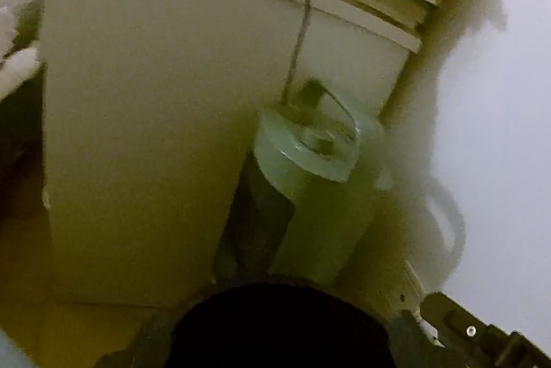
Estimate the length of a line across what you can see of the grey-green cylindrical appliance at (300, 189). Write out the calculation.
True size: about 17.7 cm
Opposite edges: (241, 171), (373, 212)
Size in the image = sqrt((373 - 241)^2 + (212 - 171)^2) = 138 px
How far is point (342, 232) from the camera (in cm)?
40.4
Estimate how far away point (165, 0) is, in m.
0.340
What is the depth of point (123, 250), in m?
0.614
